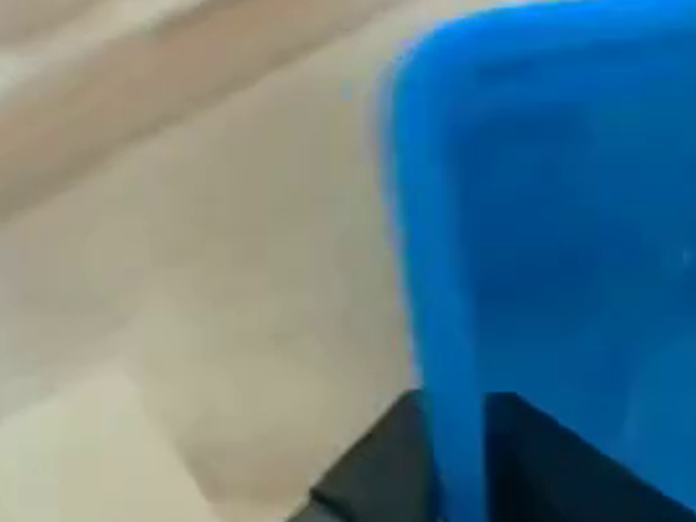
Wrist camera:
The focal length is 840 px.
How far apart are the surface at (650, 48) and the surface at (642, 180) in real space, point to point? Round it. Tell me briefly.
About 2 cm apart.

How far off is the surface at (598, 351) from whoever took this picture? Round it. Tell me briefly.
About 13 cm.

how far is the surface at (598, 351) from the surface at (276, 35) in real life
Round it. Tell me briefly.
Roughly 7 cm.

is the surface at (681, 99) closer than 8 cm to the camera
No.

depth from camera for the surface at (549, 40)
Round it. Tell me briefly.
Approximately 12 cm.

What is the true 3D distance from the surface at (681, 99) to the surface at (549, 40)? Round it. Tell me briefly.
Around 2 cm, point to point.

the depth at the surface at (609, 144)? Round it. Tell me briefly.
Roughly 12 cm from the viewpoint.

